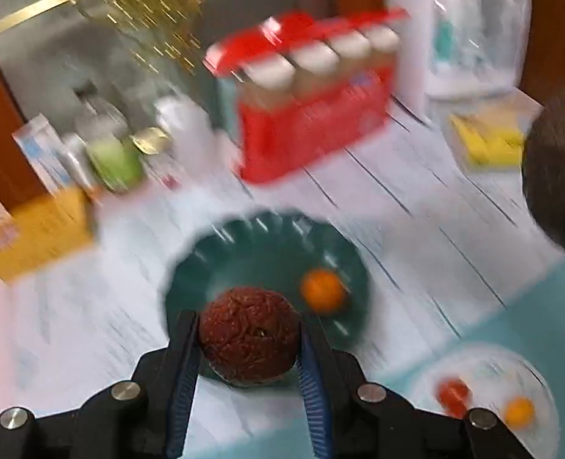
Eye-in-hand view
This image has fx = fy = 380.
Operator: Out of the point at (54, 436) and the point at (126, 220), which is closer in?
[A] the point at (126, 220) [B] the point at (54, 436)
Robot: B
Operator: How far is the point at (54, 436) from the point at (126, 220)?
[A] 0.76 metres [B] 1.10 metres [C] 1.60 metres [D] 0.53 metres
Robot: D
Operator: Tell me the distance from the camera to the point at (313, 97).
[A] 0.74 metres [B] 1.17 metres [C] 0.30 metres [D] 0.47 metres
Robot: D
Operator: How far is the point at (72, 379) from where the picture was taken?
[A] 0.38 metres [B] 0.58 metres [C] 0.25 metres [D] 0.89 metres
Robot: A
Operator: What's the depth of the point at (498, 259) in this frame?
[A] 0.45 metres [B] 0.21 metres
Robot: A
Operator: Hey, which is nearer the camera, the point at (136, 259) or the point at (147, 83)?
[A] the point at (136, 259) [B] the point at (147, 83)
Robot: A
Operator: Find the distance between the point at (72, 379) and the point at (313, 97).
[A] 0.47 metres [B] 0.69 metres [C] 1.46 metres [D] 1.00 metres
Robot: A
